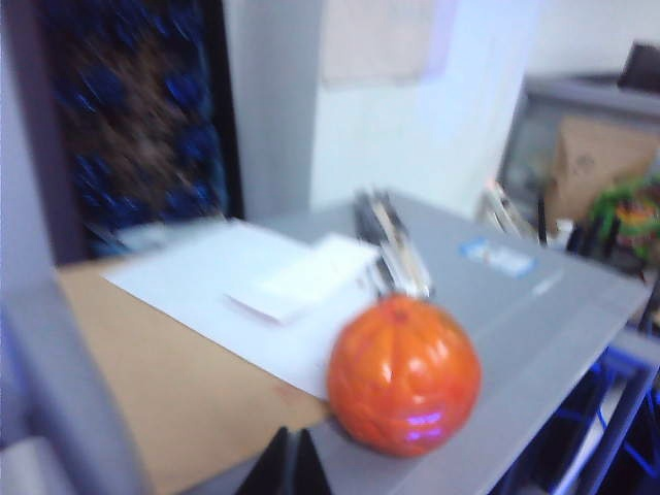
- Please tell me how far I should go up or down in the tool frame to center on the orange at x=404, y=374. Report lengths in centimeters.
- 6.8 centimeters down
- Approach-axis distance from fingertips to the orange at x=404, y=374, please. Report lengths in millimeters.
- 87 millimeters
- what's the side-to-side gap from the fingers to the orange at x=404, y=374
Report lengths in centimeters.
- 3.7 centimeters to the right
